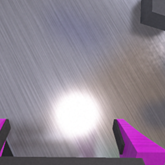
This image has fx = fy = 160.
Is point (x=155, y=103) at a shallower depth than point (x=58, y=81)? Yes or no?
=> no
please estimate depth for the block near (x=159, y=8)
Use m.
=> 0.207
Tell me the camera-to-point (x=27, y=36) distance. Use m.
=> 0.168
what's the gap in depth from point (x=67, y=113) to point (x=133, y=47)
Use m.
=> 0.048
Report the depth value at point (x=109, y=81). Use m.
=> 0.182
